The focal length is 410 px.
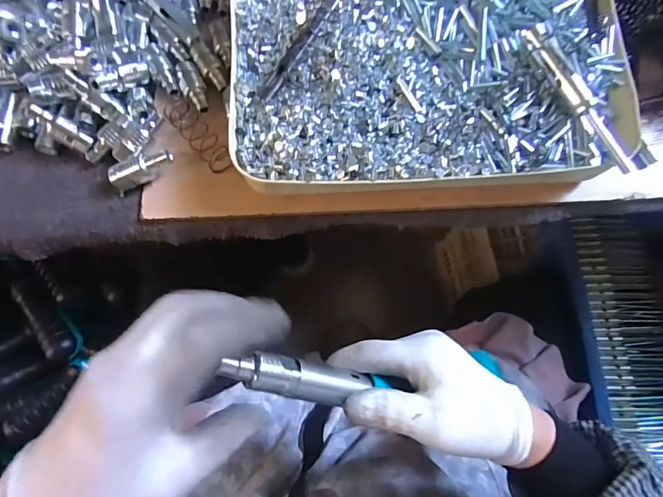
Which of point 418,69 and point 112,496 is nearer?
point 112,496

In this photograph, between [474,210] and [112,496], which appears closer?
[112,496]

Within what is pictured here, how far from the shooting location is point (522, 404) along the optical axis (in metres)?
0.266

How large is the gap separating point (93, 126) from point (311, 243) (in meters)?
0.565

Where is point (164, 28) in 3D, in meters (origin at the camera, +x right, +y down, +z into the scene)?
(-0.160, -0.210, 0.398)

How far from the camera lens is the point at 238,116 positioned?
0.323m

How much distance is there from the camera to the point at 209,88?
1.237 feet

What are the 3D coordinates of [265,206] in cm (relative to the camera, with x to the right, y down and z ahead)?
(-5.5, -3.5, 34.3)

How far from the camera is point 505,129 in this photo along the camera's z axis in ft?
1.047

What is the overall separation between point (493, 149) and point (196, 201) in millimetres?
245

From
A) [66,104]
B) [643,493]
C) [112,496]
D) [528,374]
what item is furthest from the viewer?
[528,374]

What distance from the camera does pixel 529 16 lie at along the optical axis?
0.343 m

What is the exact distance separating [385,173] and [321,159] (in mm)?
49

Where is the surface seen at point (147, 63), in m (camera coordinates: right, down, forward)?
(-0.167, -0.169, 0.378)

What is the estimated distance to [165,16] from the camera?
39.4 cm

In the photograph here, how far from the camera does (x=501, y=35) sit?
0.331 m

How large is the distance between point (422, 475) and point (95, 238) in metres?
0.370

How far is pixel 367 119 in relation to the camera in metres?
0.314

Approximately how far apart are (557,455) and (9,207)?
0.470 meters

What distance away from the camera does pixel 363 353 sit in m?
0.273

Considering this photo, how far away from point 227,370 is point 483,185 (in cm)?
24.1

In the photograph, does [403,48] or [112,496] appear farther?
[403,48]

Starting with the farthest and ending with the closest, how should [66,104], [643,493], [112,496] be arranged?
[66,104], [643,493], [112,496]
